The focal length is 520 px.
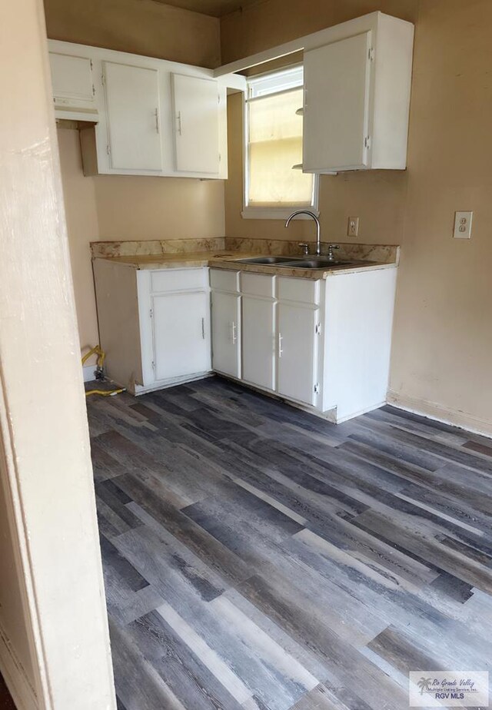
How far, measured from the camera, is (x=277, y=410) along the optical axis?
10.5ft

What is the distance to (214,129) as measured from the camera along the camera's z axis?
12.2 feet

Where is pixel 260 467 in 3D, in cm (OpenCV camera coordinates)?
(7, 54, 249)

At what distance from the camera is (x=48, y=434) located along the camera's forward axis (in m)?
0.94

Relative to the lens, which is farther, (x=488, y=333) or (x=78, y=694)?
(x=488, y=333)

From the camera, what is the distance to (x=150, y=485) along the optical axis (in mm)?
2350

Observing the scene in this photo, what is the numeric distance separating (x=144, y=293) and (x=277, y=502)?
164cm

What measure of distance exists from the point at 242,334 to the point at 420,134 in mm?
1534

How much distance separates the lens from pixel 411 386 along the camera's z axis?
3119 mm

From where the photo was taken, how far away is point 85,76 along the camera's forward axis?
122 inches

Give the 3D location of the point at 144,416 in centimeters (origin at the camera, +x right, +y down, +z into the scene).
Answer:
(-60, 37, 312)

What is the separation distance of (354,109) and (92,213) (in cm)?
183

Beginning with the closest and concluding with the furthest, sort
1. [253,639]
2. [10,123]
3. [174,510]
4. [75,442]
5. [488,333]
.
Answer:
[10,123] → [75,442] → [253,639] → [174,510] → [488,333]

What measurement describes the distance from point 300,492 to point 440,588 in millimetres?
715

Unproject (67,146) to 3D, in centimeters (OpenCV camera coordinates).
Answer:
(-114, -133, 336)

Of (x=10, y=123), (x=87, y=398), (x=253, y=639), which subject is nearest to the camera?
(x=10, y=123)

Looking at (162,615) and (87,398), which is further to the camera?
(87,398)

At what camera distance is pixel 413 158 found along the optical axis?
288 cm

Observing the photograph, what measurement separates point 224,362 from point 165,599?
6.75ft

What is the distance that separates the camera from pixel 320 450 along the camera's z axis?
8.73ft

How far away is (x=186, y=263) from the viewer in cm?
339

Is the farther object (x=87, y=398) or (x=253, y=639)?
(x=87, y=398)

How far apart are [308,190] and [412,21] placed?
3.62ft
